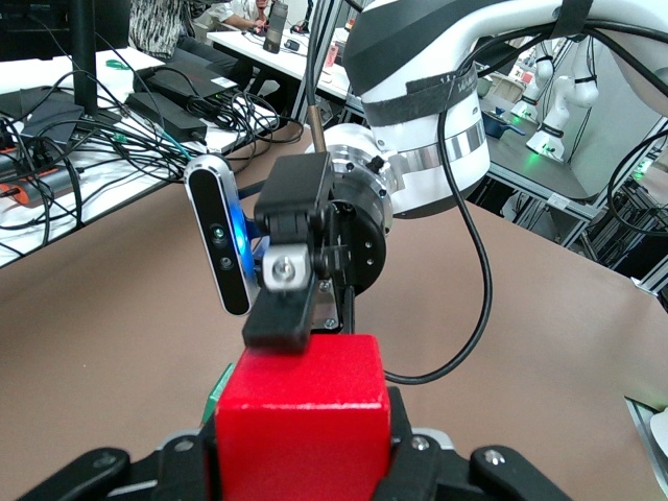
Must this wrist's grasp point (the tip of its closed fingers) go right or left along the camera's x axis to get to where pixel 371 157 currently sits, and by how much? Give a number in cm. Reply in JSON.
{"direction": "right", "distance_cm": 4.1}

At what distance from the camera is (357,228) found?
30.5 cm

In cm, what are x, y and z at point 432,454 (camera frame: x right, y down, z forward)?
(2.6, 5.5, 11.0)

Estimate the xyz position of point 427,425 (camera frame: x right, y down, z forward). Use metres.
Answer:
(0.122, 0.231, 0.546)

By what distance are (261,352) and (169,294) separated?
1.615 ft

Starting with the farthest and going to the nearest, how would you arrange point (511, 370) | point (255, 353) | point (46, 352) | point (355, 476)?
1. point (511, 370)
2. point (46, 352)
3. point (255, 353)
4. point (355, 476)

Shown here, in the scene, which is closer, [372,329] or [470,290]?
[372,329]

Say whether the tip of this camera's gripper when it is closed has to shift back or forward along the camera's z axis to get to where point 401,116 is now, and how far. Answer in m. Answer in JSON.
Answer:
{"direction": "forward", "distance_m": 0.195}

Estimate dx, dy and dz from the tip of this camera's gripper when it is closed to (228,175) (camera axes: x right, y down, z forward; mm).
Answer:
(-37, -97, 12)

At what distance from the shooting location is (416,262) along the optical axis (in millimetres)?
891

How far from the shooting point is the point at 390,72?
347 mm

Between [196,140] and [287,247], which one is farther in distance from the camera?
[196,140]

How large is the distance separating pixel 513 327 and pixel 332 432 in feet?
2.64

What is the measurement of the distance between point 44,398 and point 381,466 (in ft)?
1.44

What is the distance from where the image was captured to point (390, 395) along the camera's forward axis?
15.0 centimetres

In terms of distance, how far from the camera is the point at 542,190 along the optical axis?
2.11 m

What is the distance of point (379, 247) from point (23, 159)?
0.62m

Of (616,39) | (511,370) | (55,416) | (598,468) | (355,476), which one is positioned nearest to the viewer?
(355,476)

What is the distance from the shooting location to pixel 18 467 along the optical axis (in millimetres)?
355

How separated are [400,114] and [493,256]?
2.595 feet

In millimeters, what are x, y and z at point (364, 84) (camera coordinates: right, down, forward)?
(25, -154, 364)

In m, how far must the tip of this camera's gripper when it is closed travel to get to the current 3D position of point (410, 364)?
0.49

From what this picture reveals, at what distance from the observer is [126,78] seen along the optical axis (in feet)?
3.69

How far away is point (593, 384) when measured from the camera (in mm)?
757

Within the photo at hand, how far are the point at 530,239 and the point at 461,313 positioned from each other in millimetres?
613

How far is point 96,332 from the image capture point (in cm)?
48.5

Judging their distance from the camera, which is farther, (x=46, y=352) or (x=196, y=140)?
(x=196, y=140)
